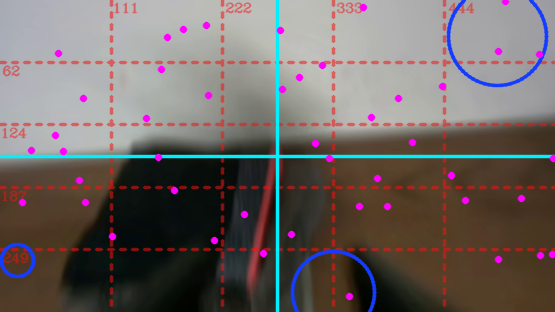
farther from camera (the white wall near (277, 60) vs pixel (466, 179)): pixel (466, 179)
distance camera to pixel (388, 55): 34 cm
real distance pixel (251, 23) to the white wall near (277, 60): 6 cm
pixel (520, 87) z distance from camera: 40 cm
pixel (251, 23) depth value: 29 cm
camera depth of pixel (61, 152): 48 cm
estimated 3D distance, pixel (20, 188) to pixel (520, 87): 80 cm
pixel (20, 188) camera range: 47 cm
